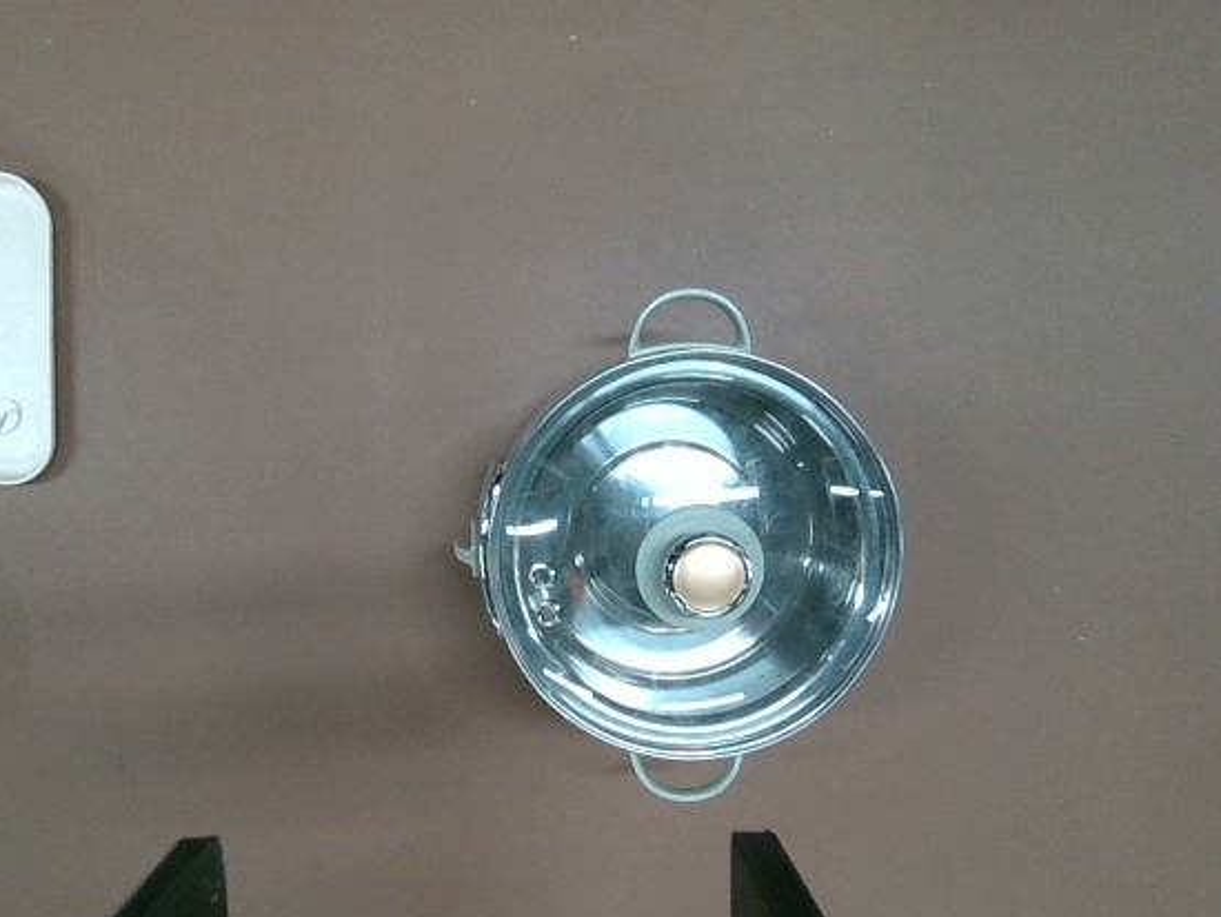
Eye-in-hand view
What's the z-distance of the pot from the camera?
about 45.3 cm
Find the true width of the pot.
about 24.5 cm
